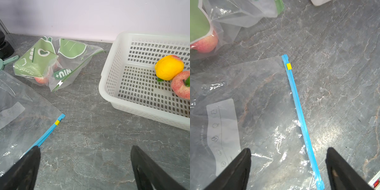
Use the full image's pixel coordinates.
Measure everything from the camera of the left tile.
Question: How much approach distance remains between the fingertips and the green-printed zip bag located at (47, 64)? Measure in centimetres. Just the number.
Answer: 31.7

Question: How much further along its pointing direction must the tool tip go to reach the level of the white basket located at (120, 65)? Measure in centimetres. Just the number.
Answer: 33.5

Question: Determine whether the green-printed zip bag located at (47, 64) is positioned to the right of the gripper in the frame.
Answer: No.

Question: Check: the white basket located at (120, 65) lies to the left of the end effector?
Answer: No.

